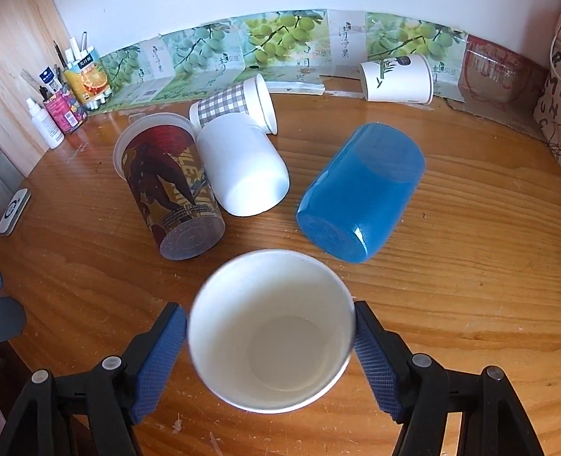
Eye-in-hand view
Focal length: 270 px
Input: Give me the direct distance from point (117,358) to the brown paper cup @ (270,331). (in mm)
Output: 88
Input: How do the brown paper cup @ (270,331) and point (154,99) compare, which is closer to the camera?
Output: brown paper cup @ (270,331)
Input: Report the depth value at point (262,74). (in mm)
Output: 403
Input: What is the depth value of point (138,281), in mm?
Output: 220
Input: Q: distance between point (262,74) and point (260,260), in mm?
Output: 386
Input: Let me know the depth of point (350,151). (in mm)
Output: 200
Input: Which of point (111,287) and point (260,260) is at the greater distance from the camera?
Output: point (111,287)
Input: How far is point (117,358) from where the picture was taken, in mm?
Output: 70
